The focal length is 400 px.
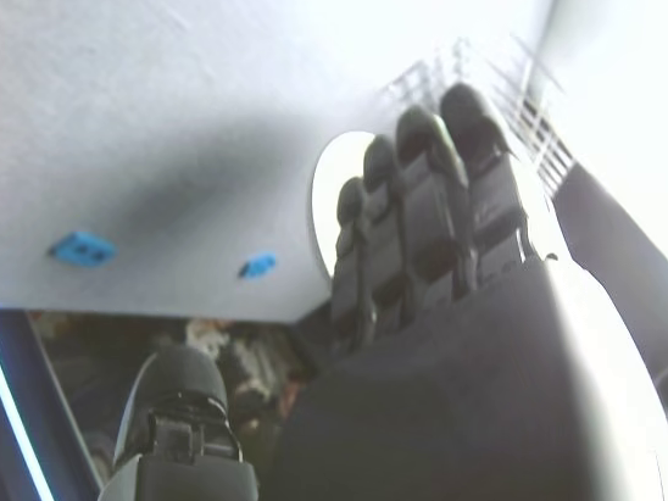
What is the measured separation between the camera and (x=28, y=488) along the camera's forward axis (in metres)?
0.489

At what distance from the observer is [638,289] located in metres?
0.635

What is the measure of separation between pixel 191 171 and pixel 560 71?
0.465 metres

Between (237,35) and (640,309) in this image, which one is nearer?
(237,35)

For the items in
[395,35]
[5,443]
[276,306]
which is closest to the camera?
[395,35]

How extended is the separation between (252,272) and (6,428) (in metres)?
0.346

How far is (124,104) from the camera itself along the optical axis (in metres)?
0.275

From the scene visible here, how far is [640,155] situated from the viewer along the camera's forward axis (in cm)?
48.9

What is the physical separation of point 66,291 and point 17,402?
0.266 m

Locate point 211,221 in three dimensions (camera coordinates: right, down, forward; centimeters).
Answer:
(-12.7, -3.0, 44.1)

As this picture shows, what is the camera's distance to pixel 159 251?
437mm

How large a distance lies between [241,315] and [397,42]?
1.760ft

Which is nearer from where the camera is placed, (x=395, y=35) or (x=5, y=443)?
(x=395, y=35)

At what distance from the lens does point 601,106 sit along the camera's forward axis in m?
0.487

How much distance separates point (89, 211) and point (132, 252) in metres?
0.082

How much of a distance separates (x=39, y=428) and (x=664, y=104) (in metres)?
0.864

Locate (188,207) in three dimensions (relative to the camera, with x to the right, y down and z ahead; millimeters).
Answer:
(-136, -40, 401)

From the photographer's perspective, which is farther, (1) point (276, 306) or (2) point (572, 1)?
(1) point (276, 306)

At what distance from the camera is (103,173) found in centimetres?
31.3

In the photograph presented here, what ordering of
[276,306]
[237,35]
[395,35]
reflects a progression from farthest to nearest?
[276,306] > [395,35] > [237,35]

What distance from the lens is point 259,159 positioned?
39.5 cm

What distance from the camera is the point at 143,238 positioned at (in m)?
0.403

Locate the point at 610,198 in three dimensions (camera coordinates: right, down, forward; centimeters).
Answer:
(42.9, -8.3, 58.4)
